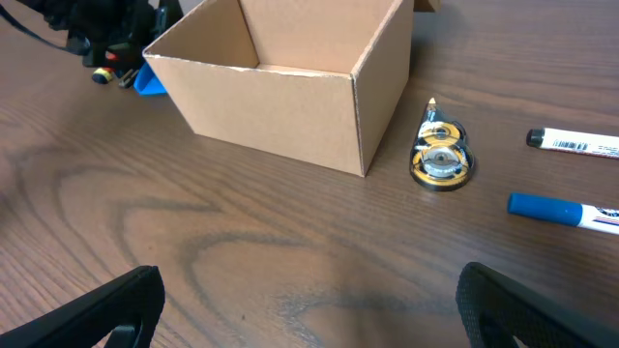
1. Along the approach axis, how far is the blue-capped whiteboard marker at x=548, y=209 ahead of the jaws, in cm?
Still 10.3 cm.
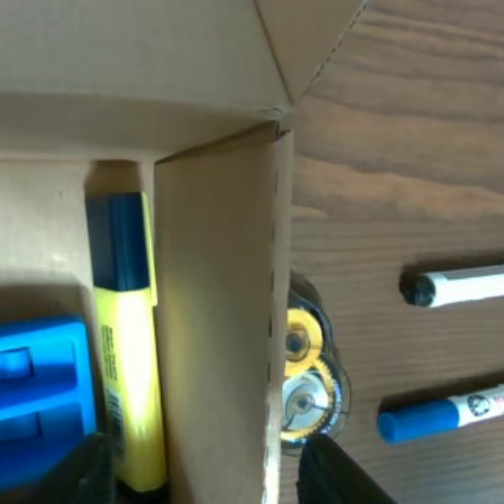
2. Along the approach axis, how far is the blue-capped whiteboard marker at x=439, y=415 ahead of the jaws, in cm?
Still 12.2 cm.
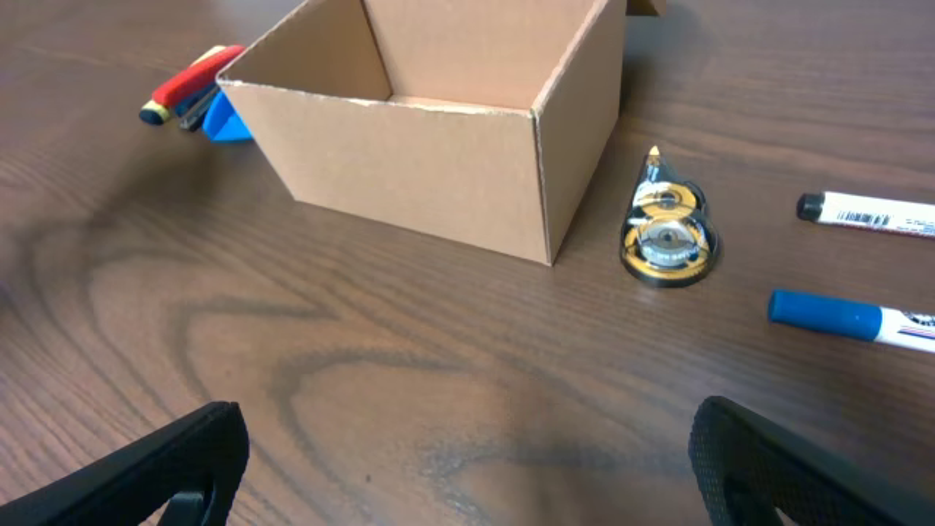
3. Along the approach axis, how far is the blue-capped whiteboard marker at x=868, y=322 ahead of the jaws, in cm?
Still 9.7 cm.
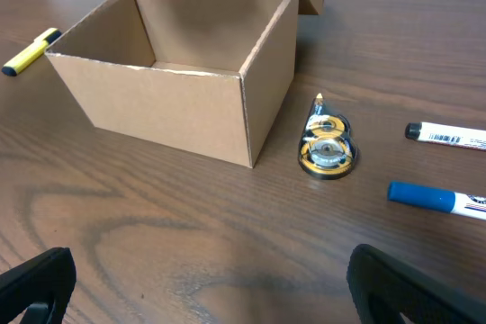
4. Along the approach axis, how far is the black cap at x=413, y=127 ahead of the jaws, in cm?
Still 16.1 cm.
